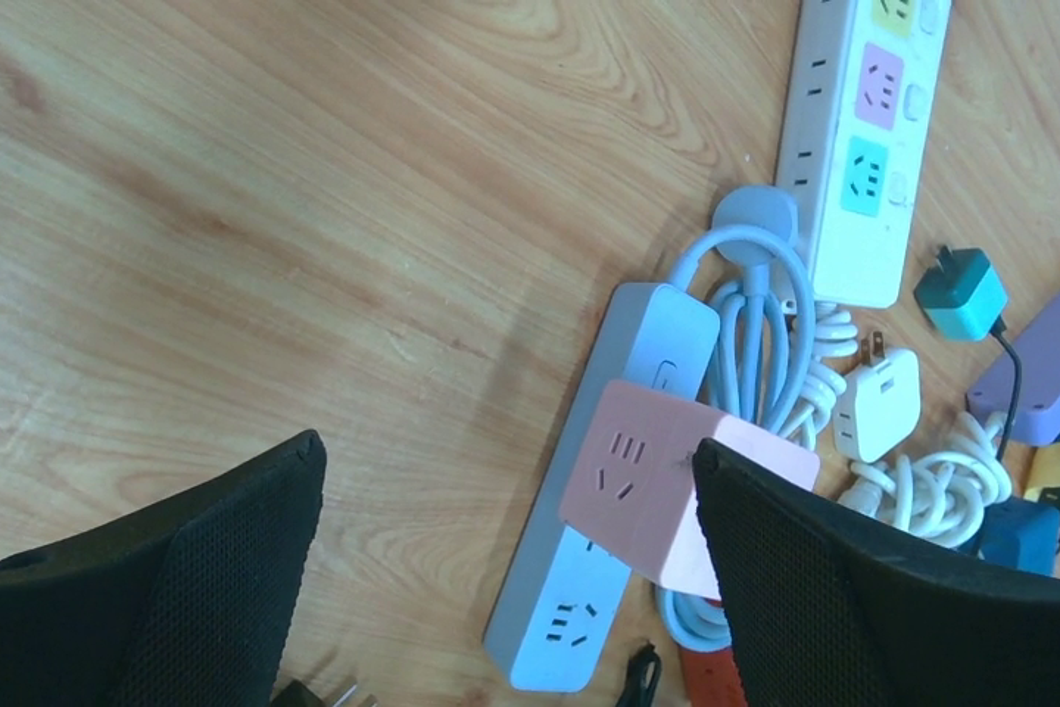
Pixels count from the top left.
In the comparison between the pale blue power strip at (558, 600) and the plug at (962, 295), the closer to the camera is the pale blue power strip.
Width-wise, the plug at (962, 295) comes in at 5.3 cm.
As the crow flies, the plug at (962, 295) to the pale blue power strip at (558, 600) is 31.3 cm.
